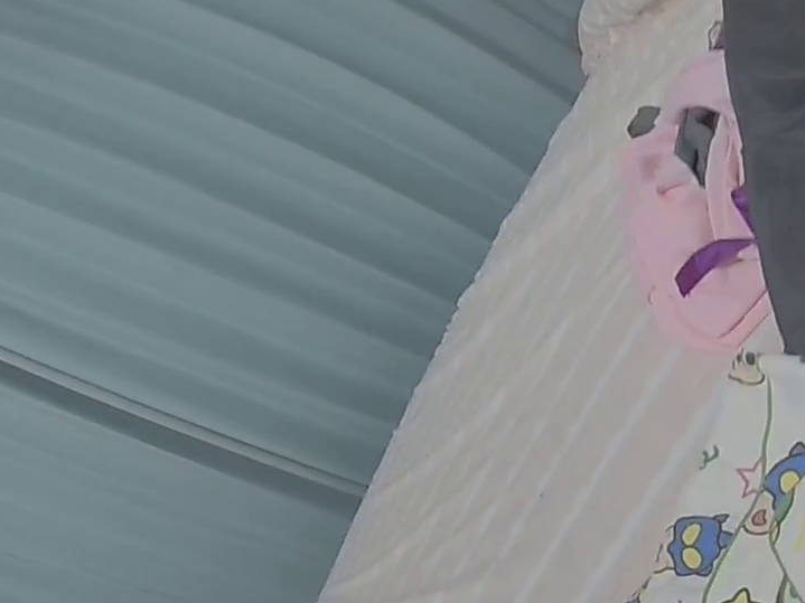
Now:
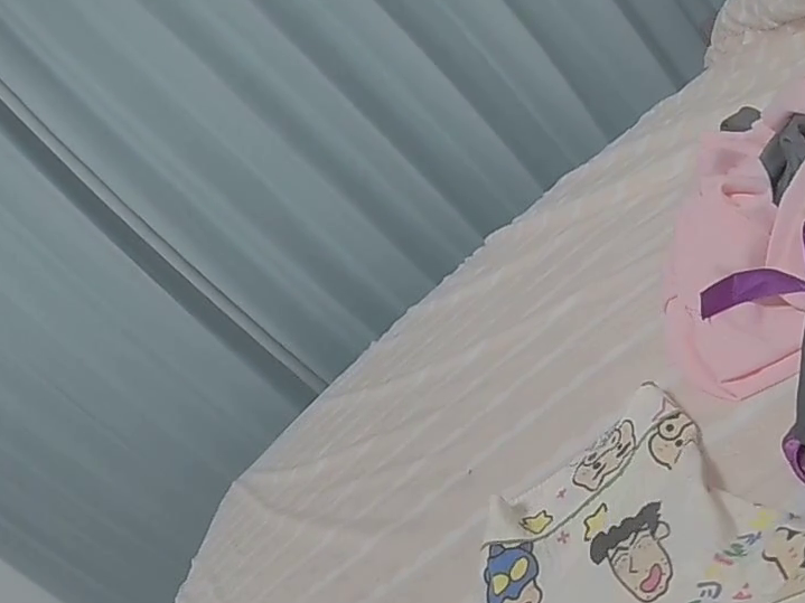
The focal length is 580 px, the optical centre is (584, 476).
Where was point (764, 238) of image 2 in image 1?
[704, 217]
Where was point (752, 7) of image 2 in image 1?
[606, 8]
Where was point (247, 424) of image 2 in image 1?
[294, 542]
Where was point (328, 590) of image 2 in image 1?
out of view
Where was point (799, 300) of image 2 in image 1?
[751, 253]
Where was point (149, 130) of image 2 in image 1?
[117, 323]
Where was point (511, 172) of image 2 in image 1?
[452, 234]
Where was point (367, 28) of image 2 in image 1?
[276, 158]
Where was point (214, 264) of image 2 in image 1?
[222, 418]
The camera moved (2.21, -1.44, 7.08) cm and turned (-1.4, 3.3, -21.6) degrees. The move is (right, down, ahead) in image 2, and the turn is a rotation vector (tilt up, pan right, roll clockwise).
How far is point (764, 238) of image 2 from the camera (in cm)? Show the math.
In image 1: (704, 217)
Lens distortion: too large to triangulate
Depth by eye ≈ 31.3 cm
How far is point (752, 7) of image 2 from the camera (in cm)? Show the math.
In image 1: (606, 8)
Lens distortion: too large to triangulate
Depth by eye ≈ 78.9 cm
